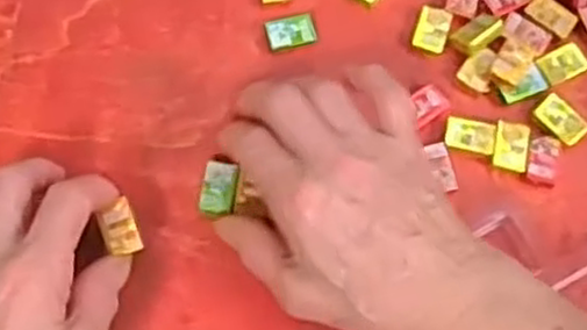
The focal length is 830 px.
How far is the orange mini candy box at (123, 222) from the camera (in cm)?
38.9
